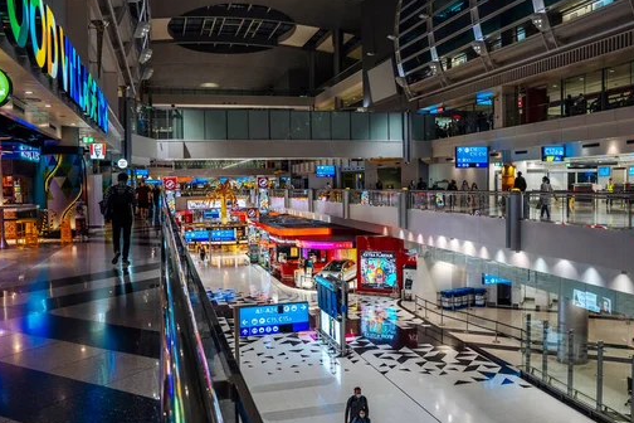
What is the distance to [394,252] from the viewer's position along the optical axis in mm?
25563

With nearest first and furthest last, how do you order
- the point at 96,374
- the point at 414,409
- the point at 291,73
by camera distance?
the point at 96,374 → the point at 414,409 → the point at 291,73

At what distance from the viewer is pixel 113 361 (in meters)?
3.79

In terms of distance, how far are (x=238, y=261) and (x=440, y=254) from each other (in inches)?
681

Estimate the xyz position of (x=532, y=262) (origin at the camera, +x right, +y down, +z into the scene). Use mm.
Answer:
(5402, 1275, 13944)

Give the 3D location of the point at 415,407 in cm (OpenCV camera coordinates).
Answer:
(235, 465, 1331)

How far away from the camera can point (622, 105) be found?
19.8 m

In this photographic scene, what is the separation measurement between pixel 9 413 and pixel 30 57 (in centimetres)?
574

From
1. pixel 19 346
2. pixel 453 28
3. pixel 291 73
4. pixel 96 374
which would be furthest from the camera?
pixel 291 73

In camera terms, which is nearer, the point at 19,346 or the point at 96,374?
the point at 96,374

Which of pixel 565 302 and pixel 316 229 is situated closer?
pixel 565 302

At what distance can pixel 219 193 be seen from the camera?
41272mm

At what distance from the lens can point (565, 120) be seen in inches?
891

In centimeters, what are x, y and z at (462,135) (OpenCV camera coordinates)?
(835, -437, 3221)

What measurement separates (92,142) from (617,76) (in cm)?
2064

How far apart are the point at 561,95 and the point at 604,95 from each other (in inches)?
232

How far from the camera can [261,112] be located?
112 ft

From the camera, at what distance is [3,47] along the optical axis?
626cm

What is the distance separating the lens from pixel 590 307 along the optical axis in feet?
51.1

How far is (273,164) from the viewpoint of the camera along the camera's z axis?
70.0m

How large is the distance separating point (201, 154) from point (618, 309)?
82.7 ft

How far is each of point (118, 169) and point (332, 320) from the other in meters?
15.1

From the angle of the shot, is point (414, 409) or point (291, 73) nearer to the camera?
point (414, 409)
